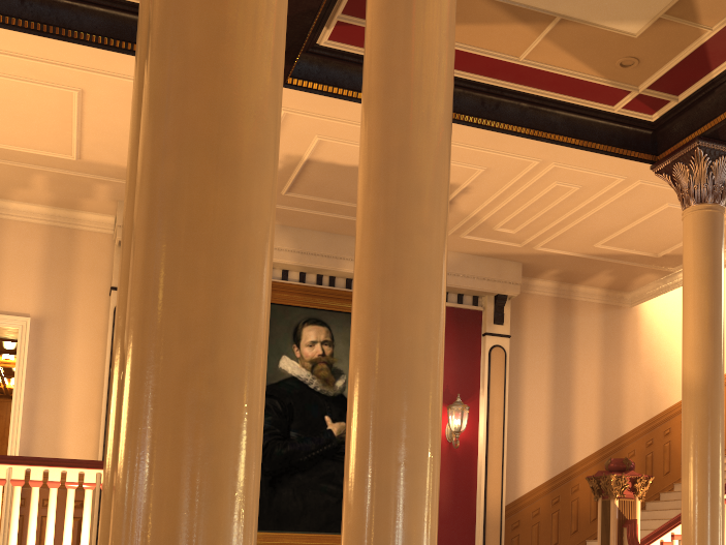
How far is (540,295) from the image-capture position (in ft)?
43.2

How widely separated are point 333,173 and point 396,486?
7184 millimetres

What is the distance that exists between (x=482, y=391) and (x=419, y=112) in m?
9.07

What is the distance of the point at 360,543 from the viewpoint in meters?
3.01

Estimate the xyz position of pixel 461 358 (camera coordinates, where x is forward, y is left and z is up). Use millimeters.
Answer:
(12224, -1348, -1153)

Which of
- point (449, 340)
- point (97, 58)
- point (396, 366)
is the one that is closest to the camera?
point (396, 366)

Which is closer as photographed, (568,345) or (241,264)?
(241,264)

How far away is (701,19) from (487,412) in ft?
20.9

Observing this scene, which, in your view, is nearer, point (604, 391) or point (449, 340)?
point (449, 340)

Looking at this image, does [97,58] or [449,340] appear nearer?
[97,58]

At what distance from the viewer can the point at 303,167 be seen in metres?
9.86

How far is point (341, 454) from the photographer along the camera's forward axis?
1131cm

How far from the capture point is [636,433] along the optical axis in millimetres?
13024

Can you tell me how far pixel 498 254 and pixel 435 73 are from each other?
8.83m

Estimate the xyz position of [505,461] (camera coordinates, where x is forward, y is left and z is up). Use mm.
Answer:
(11897, -1964, -2529)

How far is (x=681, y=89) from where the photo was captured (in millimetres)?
7778

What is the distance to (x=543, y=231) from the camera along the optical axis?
11243mm

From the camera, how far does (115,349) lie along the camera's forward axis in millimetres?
3015

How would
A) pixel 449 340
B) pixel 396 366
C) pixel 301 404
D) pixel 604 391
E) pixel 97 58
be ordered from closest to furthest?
pixel 396 366 < pixel 97 58 < pixel 301 404 < pixel 449 340 < pixel 604 391

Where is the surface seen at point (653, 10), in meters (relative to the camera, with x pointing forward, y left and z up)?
(6.79, -2.05, 1.83)

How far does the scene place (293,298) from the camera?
11673 millimetres

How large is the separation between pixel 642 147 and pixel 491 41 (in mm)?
1989

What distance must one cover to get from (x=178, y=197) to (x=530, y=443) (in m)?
10.9
